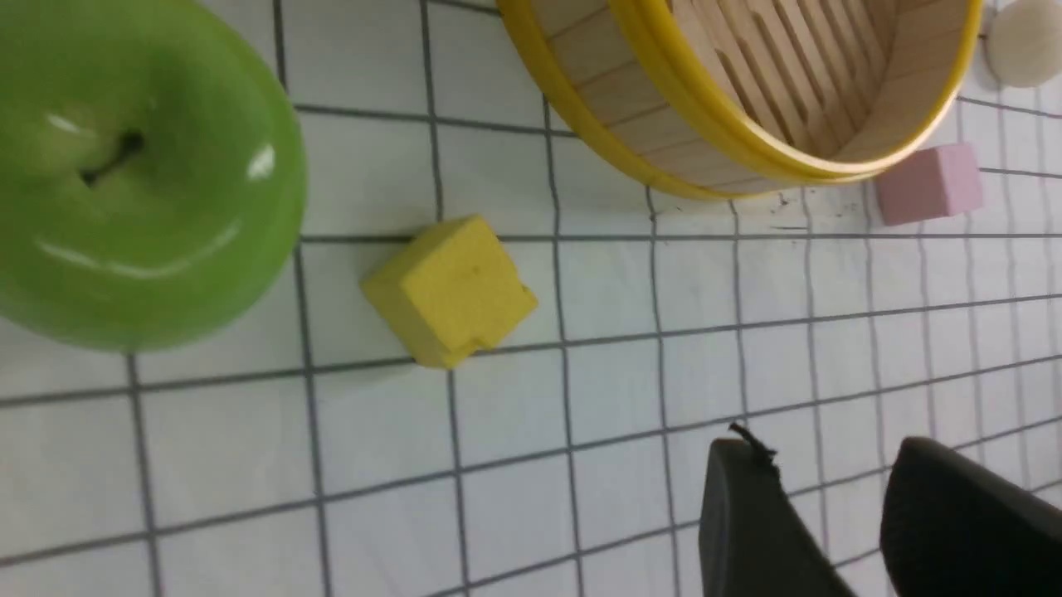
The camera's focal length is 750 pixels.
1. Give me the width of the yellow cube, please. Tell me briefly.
I'd say 46mm.
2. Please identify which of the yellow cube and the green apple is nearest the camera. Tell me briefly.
That's the green apple.
